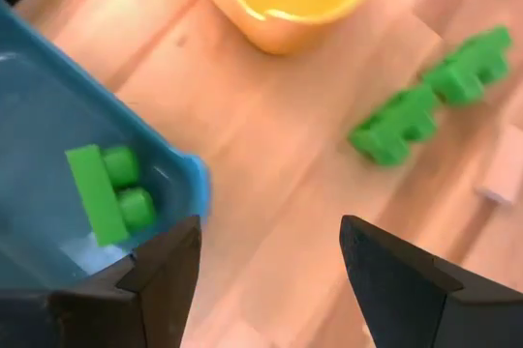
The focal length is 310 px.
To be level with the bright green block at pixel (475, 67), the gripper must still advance 16 cm.
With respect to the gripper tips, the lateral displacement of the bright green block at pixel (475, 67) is 17 cm to the right.
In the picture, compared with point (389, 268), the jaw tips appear higher.
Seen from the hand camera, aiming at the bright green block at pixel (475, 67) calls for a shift up.
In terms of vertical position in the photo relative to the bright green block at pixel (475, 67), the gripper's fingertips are further down.
